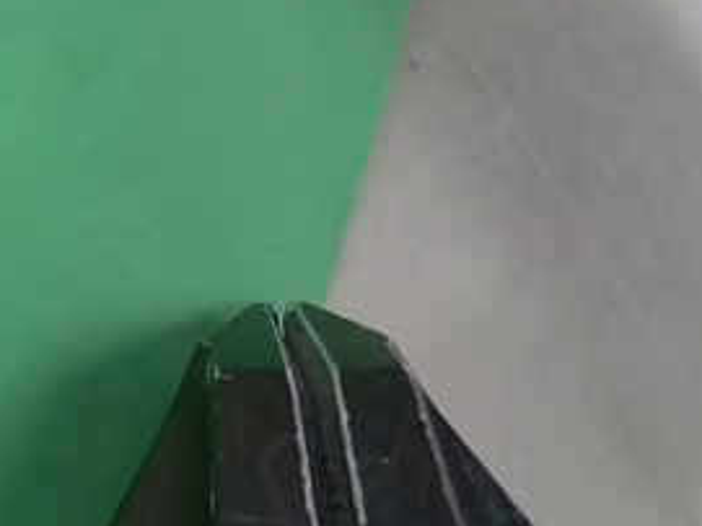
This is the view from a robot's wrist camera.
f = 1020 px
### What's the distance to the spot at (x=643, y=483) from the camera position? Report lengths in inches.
approximately 5.8in

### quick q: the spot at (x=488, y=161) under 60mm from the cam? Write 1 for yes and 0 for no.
0

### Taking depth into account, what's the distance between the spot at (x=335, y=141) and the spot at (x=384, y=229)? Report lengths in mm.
approximately 12mm

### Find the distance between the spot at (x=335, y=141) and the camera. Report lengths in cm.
approximately 12.4cm

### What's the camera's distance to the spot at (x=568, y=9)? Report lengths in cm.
approximately 19.3cm

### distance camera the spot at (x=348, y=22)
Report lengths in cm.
approximately 13.6cm

